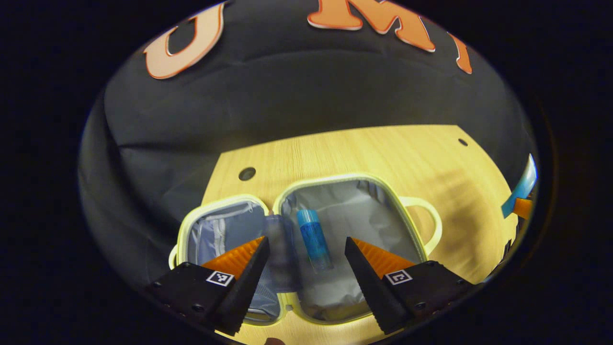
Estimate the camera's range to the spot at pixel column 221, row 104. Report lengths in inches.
The spot at pixel column 221, row 104 lies at roughly 13.0 inches from the camera.
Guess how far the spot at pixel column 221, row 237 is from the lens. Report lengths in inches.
The spot at pixel column 221, row 237 is at a depth of 10.5 inches.
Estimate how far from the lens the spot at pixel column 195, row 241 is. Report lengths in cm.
From where the picture was taken, the spot at pixel column 195, row 241 is about 25.4 centimeters away.
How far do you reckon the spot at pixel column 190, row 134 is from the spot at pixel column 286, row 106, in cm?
From the spot at pixel column 190, row 134 to the spot at pixel column 286, row 106 it is 33.8 centimeters.
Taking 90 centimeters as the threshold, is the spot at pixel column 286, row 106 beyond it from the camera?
No
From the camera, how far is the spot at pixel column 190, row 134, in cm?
Along the camera's viewing axis, the spot at pixel column 190, row 134 is 39.2 centimeters out.
